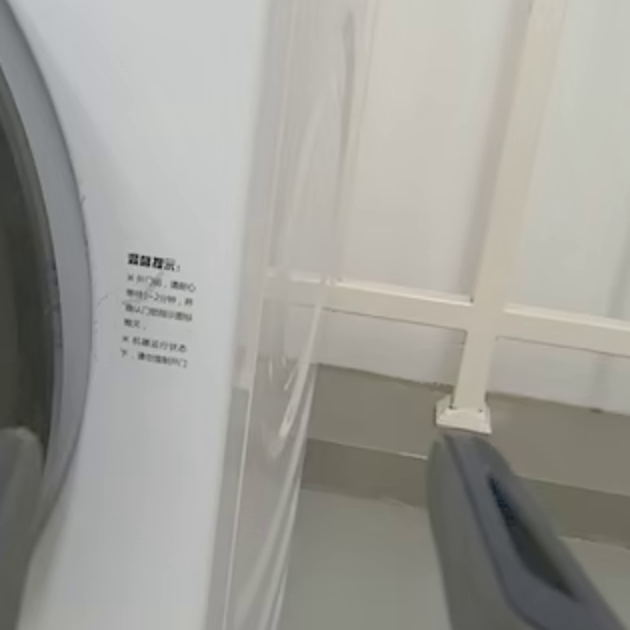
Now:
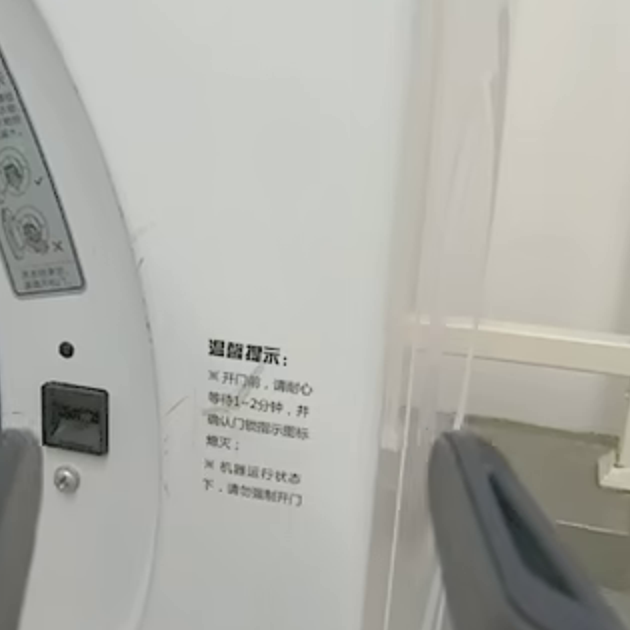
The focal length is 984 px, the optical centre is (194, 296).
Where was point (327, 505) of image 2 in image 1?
[203, 369]
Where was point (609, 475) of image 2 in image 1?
[444, 415]
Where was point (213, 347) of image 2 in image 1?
[130, 258]
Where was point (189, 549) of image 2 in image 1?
[104, 404]
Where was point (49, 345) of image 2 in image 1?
hidden
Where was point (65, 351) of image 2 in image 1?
hidden
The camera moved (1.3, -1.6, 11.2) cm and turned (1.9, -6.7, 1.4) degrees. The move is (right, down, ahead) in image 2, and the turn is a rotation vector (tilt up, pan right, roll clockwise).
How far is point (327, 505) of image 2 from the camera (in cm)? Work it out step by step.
In image 1: (203, 369)
Lens distortion: small
Without the rotation = (203, 369) rotated by (-1.9, 6.7, -1.4) degrees = (321, 401)
Shift in y = 401 - 505 = -104 px
Pixels from centre = 401 - 296 = 105 px
Depth = (focal length * move down - pixels from centre * move ahead) / shift = (984 * (-1.6) - 105 * 11.2) / (-104) = (-1574.4 - 1176) / (-104) = -2750.4 / (-104) = 26.4 cm
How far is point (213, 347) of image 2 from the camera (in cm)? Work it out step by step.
In image 1: (130, 258)
Lens distortion: small
Without the rotation = (130, 258) rotated by (-1.9, 6.7, -1.4) degrees = (245, 291)
Shift in y = 291 - 347 = -56 px
Pixels from centre = 291 - 296 = -5 px
Depth = (focal length * move down - pixels from centre * move ahead) / shift = (984 * (-1.6) - (-5) * 11.2) / (-56) = (-1574.4 - (-56)) / (-56) = -1518.4 / (-56) = 27.1 cm
